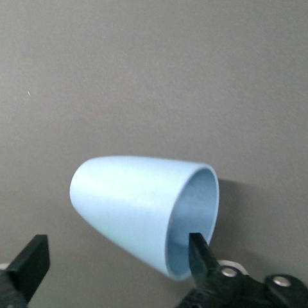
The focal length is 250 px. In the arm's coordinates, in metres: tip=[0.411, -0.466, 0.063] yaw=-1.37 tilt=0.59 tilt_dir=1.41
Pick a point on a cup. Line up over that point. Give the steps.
Cup: pixel (129, 202)
Where the gripper would land: (124, 249)
Gap right in the picture ~ 0.011 m
Gap up in the picture ~ 0.032 m
Picture right, in the arm's axes = (cos(yaw), sin(yaw)) = (cos(-1.37), sin(-1.37)) = (0.199, -0.980)
Picture up, in the arm's axes = (-sin(yaw), cos(yaw)) = (0.980, 0.199)
Move = gap right * picture right + gap up * picture up = 0.011 * (0.199, -0.980) + 0.032 * (0.980, 0.199) = (0.034, -0.004) m
Target = tip + move = (0.411, -0.466) + (0.034, -0.004) = (0.445, -0.470) m
Length of the move = sqrt(0.034**2 + (-0.004)**2) = 0.034 m
Already lined up (within 0.02 m)? 0.034 >= 0.02, so no
